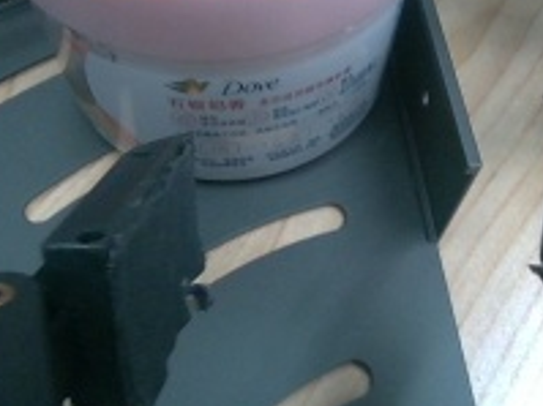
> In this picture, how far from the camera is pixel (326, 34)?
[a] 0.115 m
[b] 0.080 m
[a] 0.115 m
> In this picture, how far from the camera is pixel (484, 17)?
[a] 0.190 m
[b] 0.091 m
[a] 0.190 m
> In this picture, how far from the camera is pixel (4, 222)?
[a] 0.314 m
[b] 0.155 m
[b] 0.155 m
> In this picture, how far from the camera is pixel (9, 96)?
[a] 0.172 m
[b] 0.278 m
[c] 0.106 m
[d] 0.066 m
[a] 0.172 m
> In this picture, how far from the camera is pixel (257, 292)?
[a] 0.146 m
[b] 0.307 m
[a] 0.146 m
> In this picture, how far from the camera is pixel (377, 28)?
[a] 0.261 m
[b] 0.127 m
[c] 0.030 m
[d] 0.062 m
[b] 0.127 m
